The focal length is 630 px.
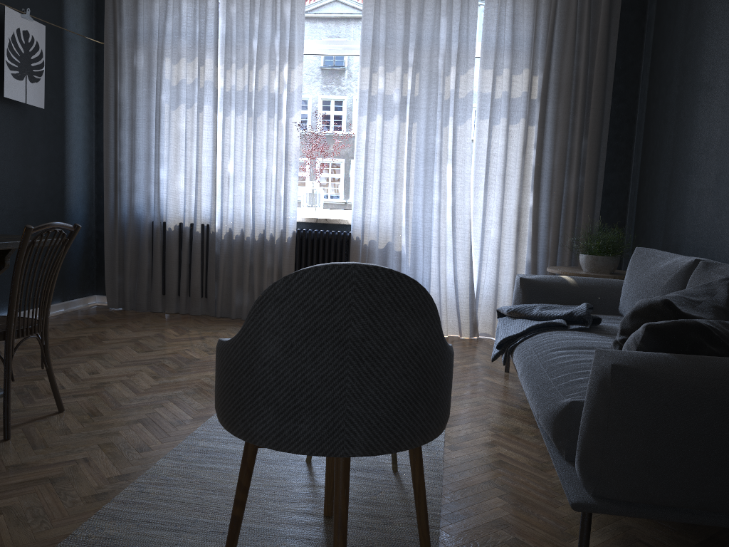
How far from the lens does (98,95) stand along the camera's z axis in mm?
5217

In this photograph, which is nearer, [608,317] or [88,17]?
[608,317]

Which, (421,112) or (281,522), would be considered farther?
(421,112)

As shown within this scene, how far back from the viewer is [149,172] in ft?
16.6

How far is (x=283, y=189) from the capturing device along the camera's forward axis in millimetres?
4921

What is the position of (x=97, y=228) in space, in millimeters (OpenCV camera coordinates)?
(-2265, -463, 5350)

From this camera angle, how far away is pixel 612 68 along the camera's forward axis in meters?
4.49

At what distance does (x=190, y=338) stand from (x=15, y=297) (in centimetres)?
193

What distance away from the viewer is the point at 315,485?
2.11m

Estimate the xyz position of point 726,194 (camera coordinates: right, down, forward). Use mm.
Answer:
(1734, -425, 3024)

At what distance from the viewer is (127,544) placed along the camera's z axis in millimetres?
1692

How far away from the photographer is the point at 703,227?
327cm

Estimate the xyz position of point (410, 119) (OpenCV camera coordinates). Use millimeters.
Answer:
(339, -1213, 4661)

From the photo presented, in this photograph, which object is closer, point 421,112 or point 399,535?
point 399,535

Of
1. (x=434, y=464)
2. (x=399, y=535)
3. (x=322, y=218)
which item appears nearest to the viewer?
(x=399, y=535)

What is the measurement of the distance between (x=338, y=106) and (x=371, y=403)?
13.4ft

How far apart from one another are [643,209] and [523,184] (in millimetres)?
832

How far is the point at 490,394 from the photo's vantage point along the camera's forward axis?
3.28 m

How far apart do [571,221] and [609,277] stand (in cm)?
95

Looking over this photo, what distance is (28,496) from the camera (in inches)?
76.5

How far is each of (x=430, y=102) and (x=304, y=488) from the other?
10.9 feet

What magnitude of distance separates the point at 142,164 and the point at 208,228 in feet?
2.45

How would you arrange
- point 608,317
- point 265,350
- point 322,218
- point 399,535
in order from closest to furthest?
point 265,350 < point 399,535 < point 608,317 < point 322,218
